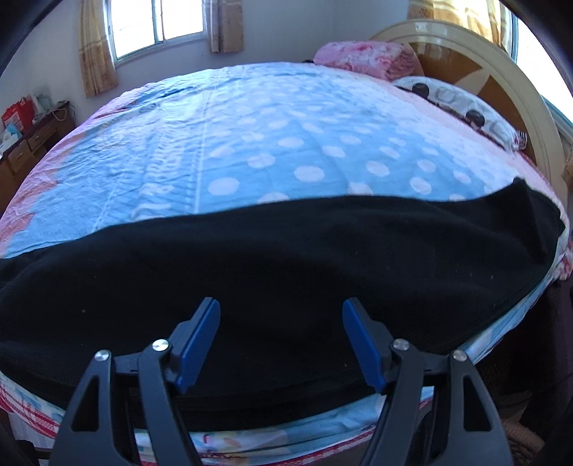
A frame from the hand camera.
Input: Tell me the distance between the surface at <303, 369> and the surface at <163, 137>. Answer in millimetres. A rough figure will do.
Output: 381 millimetres
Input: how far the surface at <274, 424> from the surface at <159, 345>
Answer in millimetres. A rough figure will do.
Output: 85 millimetres
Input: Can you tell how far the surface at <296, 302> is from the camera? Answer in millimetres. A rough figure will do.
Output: 122 millimetres
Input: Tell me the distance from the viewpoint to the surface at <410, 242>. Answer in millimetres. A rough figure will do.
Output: 145 millimetres
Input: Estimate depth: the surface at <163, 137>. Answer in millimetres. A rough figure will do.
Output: 303 millimetres
